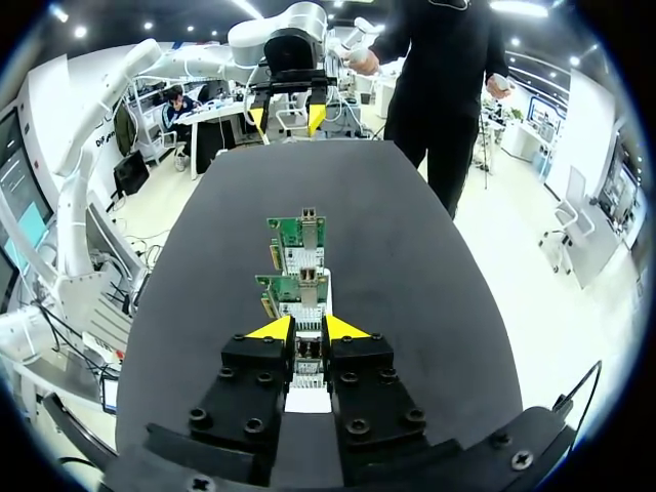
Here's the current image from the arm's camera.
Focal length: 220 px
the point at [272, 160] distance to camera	26 in
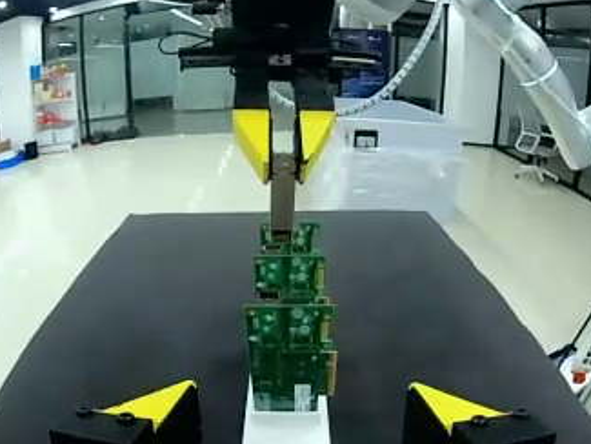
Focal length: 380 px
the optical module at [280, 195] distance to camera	9 in
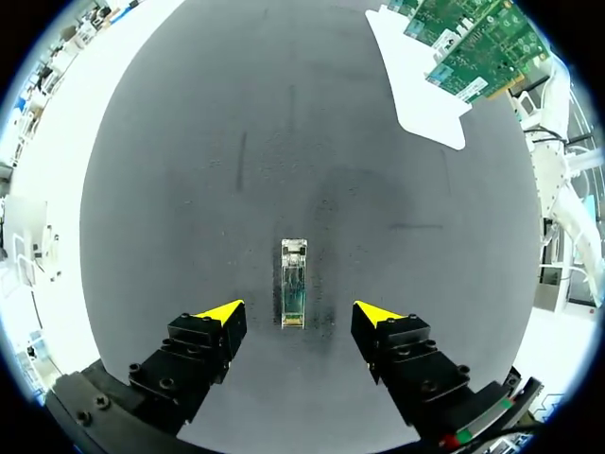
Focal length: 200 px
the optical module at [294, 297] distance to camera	5 in
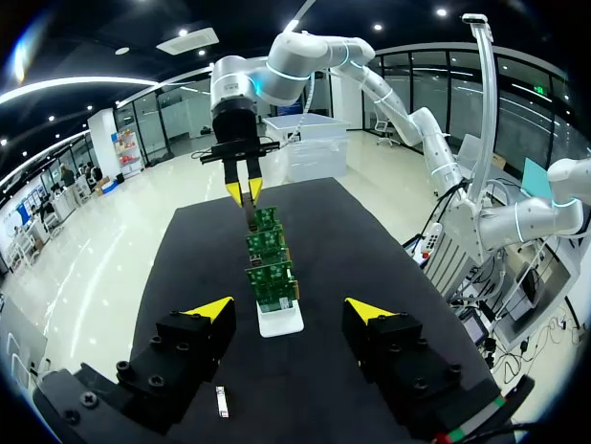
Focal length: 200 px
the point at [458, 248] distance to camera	22 in
